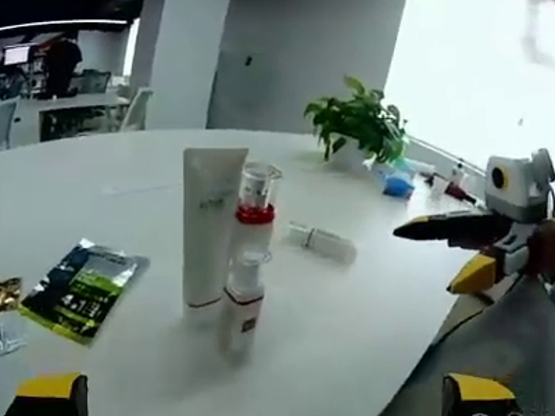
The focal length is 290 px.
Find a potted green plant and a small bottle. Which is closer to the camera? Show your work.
Potted green plant: at (364, 126), depth ≈ 94.3 cm
Small bottle: at (243, 290), depth ≈ 23.0 cm
Comparison: 23.0 < 94.3
Answer: small bottle
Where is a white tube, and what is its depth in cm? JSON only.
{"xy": [212, 171], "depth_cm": 22.2}
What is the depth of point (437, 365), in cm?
29.0
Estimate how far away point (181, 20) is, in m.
2.184
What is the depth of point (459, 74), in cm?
168.4
